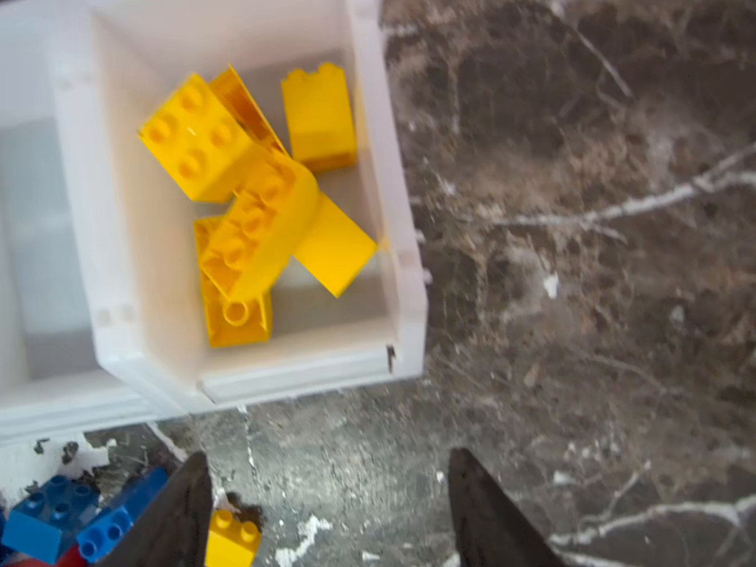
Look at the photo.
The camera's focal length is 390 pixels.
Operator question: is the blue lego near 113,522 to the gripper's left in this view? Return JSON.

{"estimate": true}

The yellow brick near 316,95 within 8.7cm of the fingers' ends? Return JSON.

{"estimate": false}

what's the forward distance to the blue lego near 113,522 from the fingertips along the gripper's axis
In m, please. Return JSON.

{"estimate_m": 0.055}

